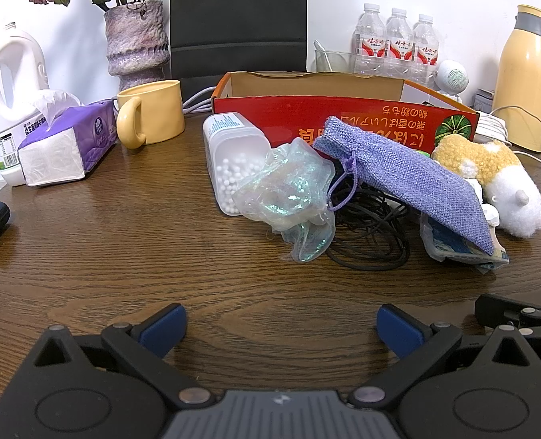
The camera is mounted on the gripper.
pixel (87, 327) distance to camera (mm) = 147
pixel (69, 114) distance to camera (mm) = 298
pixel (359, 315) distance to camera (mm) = 156
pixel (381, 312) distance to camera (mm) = 131
